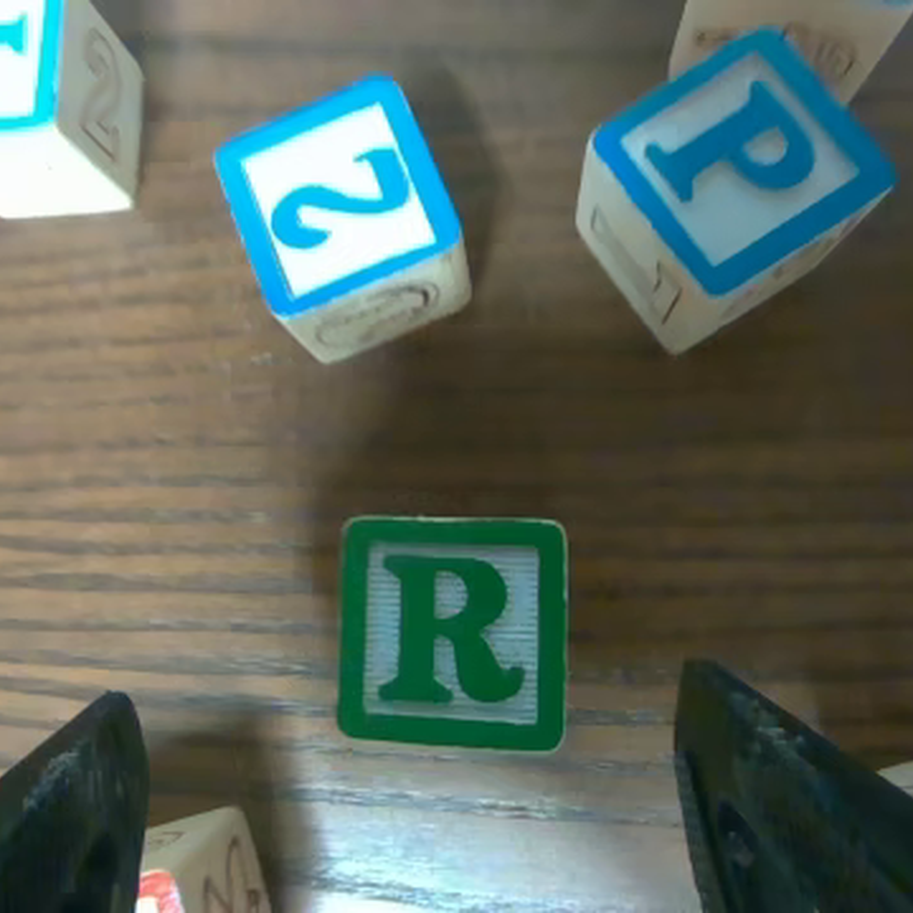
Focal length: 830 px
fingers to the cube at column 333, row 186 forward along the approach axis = 2.1 in
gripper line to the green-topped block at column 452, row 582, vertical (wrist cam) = 0.4 in up
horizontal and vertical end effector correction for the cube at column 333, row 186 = 0.3 in to the left, 2.2 in up
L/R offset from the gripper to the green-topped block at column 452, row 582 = 0.4 in to the right
